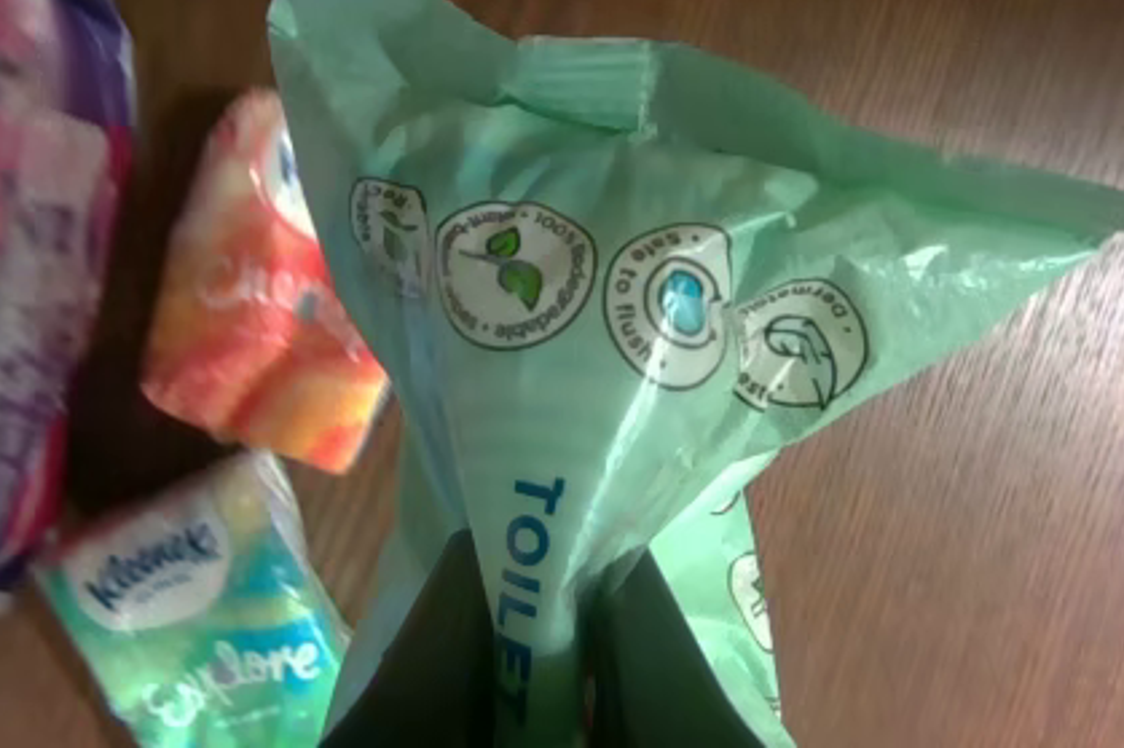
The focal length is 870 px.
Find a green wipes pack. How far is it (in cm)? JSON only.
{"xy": [183, 588], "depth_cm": 18.5}
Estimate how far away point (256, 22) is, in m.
0.207
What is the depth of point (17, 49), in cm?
15.1
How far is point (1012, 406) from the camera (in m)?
0.245
